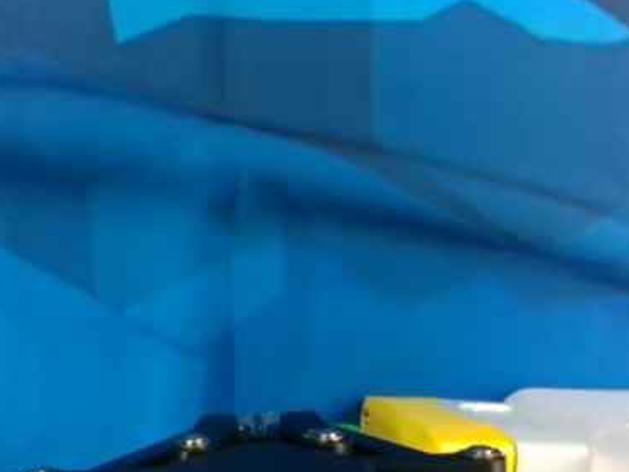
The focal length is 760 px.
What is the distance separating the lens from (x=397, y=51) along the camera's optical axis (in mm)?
341

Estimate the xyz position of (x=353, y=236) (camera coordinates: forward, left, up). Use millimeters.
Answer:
(337, -17, 0)

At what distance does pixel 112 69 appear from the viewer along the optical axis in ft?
0.976

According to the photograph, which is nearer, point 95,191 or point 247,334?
point 95,191

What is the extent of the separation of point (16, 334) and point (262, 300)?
0.100 metres

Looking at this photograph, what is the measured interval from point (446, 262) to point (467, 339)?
0.126 feet

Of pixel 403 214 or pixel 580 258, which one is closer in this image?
pixel 403 214

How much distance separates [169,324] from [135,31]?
0.392ft

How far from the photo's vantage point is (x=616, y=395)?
0.372m

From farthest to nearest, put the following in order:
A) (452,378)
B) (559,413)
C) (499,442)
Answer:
(452,378) → (559,413) → (499,442)

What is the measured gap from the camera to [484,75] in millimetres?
357

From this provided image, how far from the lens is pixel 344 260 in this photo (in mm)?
337

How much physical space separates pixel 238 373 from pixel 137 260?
0.065 meters

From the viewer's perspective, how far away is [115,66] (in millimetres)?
298

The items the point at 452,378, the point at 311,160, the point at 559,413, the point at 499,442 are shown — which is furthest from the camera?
the point at 452,378

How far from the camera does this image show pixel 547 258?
1.197ft

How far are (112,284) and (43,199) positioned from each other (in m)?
0.043

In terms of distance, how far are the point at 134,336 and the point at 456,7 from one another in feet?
0.670

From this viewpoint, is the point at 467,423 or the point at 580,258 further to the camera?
the point at 580,258

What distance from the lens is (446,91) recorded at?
1.150 ft

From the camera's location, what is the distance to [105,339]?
30.2 cm

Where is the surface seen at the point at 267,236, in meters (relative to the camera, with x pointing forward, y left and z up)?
(0.323, 0.020, 0.000)

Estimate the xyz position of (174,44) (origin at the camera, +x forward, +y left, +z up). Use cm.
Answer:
(30.6, 5.7, 7.8)
